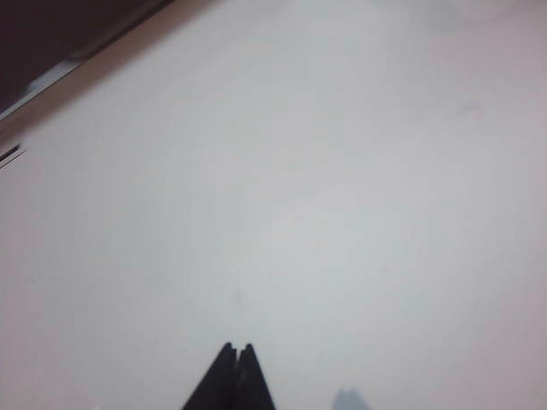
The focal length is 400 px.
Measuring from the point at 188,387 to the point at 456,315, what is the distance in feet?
0.447

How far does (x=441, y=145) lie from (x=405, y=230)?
0.199 ft

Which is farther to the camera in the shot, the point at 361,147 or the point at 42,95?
the point at 42,95

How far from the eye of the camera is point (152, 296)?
10.26 inches

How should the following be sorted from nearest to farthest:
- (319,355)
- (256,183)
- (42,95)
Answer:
(319,355) → (256,183) → (42,95)

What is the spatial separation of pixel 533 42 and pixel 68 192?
0.395 meters

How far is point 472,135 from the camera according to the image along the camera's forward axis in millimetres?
230

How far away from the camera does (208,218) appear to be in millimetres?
282

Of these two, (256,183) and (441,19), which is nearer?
(256,183)

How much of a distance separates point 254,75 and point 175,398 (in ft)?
0.902

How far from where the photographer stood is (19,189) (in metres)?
0.437

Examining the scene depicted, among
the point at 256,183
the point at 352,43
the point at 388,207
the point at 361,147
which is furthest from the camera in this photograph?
the point at 352,43

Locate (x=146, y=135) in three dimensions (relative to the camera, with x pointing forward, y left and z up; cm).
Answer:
(39.1, 12.2, 6.8)

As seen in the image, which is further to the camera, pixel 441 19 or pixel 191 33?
pixel 191 33

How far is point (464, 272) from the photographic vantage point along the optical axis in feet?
0.607

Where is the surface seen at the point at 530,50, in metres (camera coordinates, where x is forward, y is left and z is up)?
(0.251, -0.161, 0.097)

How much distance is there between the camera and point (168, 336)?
235 mm

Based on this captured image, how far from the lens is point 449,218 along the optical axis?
205mm

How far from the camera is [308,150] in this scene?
28.0 centimetres

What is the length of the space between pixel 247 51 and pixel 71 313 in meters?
0.284

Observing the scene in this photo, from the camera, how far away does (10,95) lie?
59.3 centimetres

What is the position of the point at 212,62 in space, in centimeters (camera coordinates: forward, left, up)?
(42.4, 6.4, 15.0)

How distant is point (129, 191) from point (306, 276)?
19.5 centimetres
